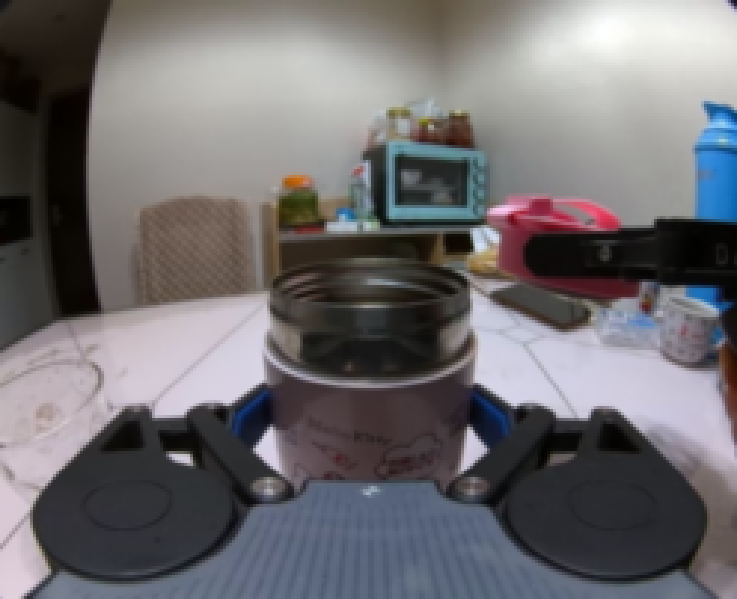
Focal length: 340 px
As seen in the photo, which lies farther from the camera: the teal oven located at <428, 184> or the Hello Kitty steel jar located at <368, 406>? teal oven
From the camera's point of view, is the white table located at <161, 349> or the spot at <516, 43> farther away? spot at <516, 43>
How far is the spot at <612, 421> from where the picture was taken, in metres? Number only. 0.078
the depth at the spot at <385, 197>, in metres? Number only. 1.193
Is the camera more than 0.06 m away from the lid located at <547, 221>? Yes
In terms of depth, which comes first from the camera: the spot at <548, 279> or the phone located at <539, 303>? spot at <548, 279>
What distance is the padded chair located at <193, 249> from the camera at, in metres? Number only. 1.086
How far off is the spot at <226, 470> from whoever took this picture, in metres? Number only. 0.068
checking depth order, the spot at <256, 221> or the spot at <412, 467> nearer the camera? spot at <412, 467>
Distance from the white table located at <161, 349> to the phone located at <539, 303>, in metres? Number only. 0.523
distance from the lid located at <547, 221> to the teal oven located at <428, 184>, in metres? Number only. 1.216
